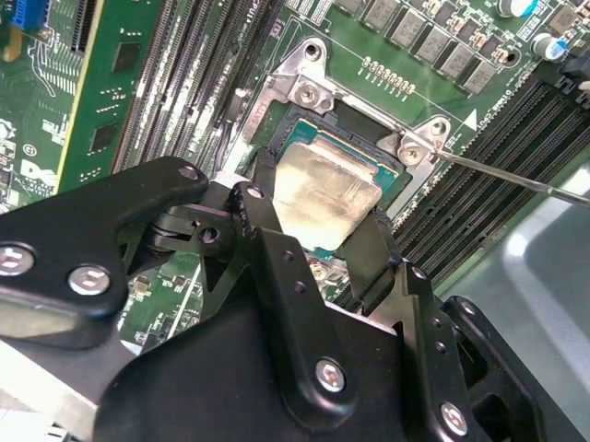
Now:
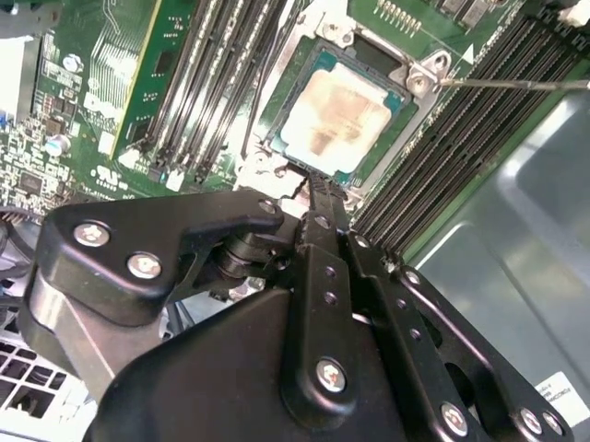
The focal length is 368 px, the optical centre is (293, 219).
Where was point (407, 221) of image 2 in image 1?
hidden
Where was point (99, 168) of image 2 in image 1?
hidden
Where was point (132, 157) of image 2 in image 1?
hidden
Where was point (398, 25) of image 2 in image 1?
[387, 88]
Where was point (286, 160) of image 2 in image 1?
hidden
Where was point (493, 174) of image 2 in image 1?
[498, 247]
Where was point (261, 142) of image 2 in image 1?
hidden
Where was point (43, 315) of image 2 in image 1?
out of view
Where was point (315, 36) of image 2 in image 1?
[288, 101]
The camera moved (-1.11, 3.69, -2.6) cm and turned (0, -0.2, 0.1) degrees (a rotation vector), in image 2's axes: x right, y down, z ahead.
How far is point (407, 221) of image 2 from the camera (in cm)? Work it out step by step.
In image 1: hidden, so can't triangulate
Estimated depth ≈ 21.2 cm
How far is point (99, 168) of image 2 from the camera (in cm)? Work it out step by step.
In image 1: hidden, so can't triangulate
Estimated depth ≈ 19.9 cm
